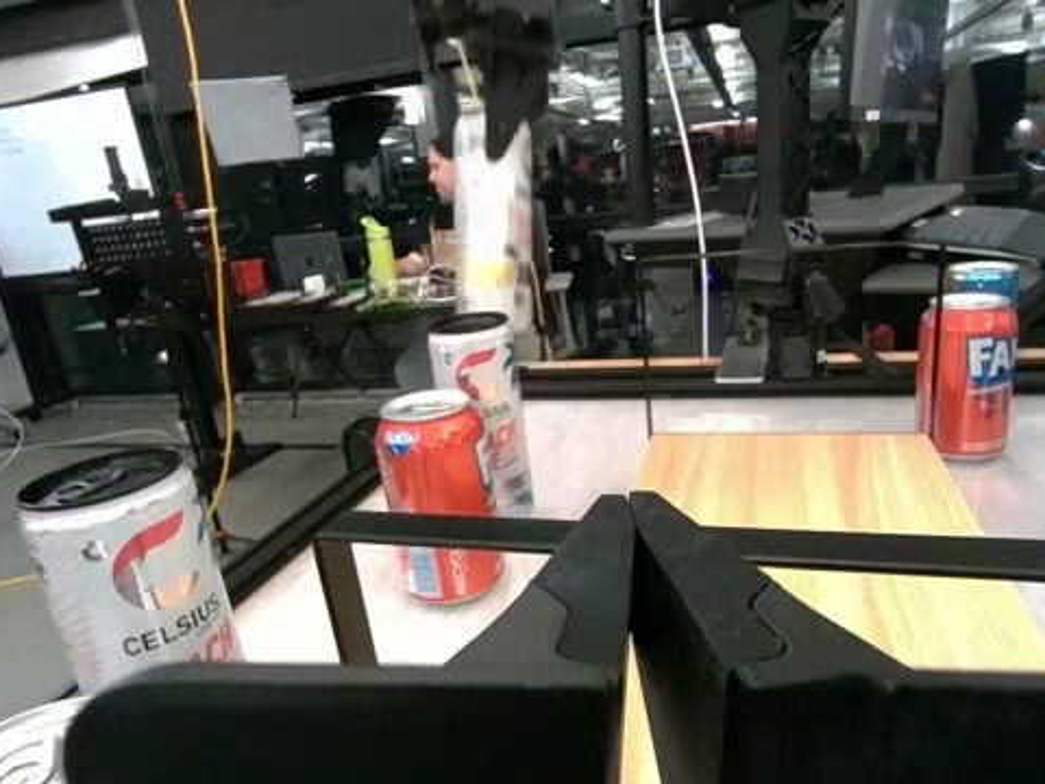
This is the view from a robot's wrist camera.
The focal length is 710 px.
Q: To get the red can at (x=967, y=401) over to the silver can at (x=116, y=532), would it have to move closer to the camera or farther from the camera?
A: Closer
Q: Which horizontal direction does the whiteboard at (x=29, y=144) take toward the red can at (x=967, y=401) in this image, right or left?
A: Right
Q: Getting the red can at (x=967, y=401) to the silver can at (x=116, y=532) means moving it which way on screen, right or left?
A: Left
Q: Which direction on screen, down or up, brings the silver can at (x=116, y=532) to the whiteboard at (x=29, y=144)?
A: Up
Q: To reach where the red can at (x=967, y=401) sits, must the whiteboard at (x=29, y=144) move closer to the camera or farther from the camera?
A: Closer
